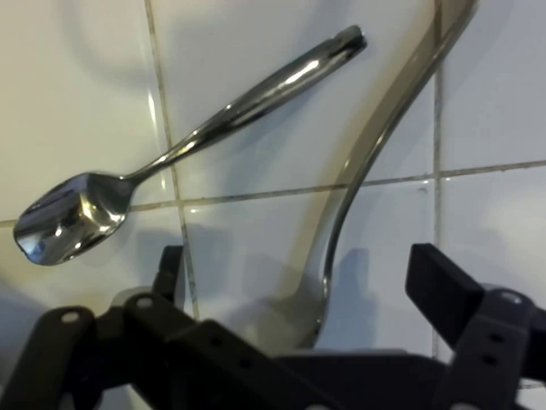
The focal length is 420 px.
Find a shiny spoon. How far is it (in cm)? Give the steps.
Position in the image: (73, 219)
Edges: (20, 249), (365, 41)
Apparent size = √((365 - 20)² + (249 - 41)²) = 403 px
True size ≈ 16.4 cm
Distance = focal length × true size / apparent size = 420 × 16.4 / 403 = 17.1 cm
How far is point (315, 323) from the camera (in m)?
0.20
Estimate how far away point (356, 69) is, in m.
0.17
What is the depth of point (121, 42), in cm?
17.0
